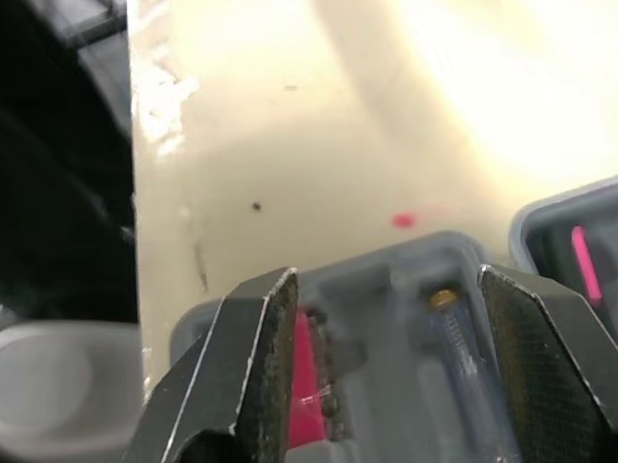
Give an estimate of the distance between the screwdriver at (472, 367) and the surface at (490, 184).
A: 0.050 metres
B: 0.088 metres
B
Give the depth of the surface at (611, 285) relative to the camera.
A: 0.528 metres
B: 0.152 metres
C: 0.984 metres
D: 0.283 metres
B
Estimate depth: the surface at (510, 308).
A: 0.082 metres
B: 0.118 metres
A
